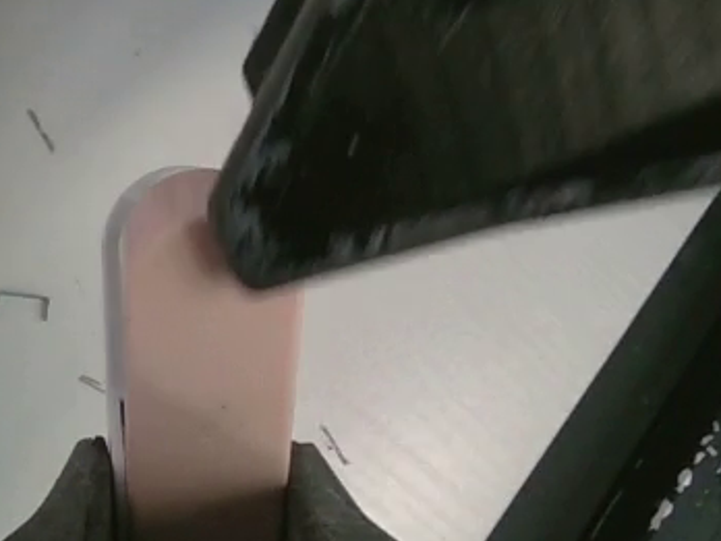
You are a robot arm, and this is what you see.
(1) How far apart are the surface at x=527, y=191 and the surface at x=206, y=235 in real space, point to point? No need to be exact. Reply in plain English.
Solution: Roughly 37mm.
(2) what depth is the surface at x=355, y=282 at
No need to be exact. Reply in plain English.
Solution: The surface at x=355, y=282 sits about 257mm away.
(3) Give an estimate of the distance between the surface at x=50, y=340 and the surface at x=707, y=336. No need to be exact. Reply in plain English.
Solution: It comes to 212mm.
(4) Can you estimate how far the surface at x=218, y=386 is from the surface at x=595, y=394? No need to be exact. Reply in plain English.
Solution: roughly 193mm
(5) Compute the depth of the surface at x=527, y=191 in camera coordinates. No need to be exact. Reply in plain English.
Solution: The depth is 93mm.
